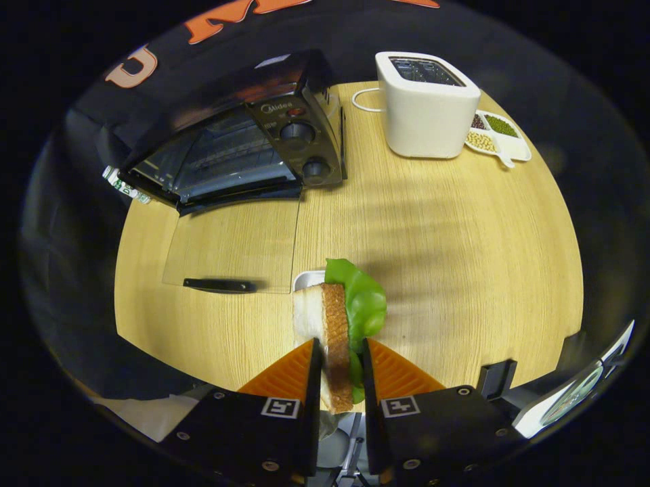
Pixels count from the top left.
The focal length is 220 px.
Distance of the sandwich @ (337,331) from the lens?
Roughly 4.8 in.
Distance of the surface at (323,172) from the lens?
Roughly 10.3 in.
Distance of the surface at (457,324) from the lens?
Roughly 8.9 in.
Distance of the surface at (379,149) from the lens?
Roughly 12.9 in.
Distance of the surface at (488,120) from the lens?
Roughly 10.5 in.
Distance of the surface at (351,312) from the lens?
Roughly 5.0 in.
